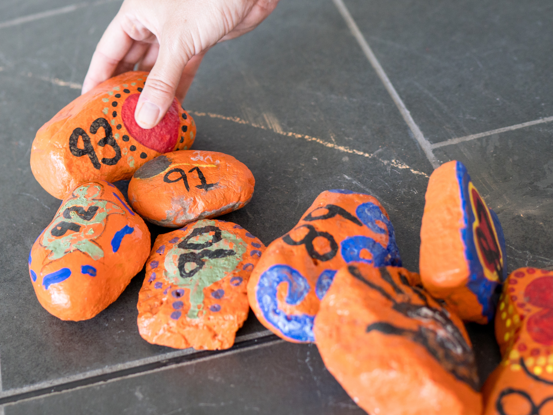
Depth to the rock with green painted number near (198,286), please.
Roughly 52.2 cm from the viewpoint.
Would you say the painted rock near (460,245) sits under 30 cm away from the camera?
No.
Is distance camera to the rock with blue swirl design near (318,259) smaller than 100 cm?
Yes.
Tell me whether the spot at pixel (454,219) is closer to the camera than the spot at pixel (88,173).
Yes.
